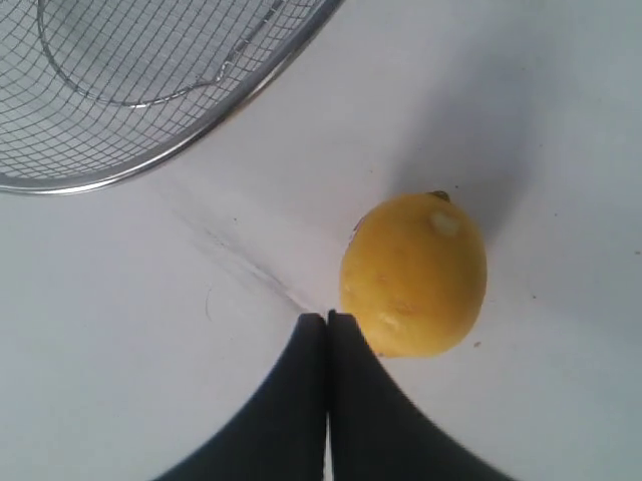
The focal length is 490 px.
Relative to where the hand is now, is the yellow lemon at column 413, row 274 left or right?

Right, as far as I can tell.

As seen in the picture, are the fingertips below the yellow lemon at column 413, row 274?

Yes.

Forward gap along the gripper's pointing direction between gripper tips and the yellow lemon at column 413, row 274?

I'd say 5.5 centimeters.

